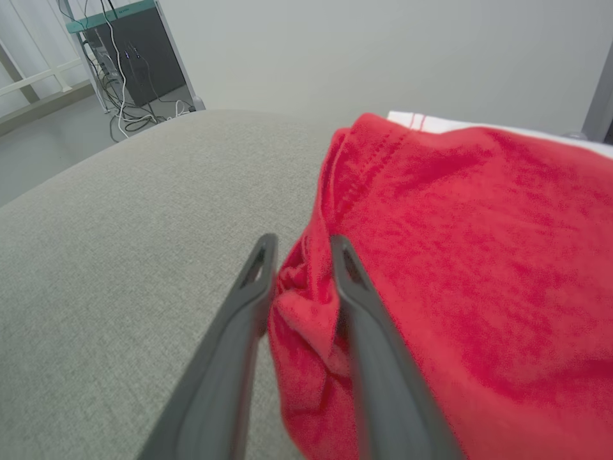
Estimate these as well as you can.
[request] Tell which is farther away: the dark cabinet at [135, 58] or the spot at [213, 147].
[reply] The dark cabinet at [135, 58].
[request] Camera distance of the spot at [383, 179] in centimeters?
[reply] 15.4 centimeters.
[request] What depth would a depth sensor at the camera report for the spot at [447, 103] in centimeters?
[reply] 60.1 centimeters.
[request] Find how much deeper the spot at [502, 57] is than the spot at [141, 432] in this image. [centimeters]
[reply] 37.2 centimeters.
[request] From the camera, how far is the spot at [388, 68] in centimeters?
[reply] 63.3 centimeters.
